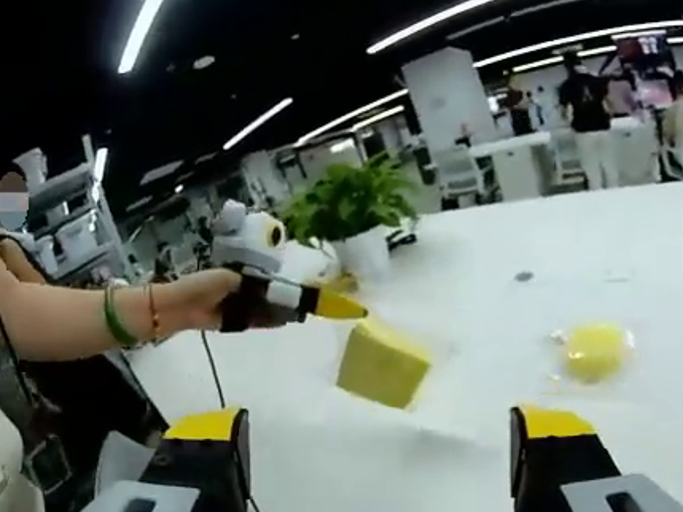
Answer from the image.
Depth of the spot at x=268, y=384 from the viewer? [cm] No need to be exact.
60 cm
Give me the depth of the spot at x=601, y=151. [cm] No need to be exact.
204 cm
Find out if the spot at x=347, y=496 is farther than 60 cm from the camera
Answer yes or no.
no
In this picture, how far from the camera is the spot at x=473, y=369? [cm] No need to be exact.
42 cm
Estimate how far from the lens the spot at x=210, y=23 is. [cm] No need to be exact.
249 cm
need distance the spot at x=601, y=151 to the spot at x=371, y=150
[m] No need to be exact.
3.85 m
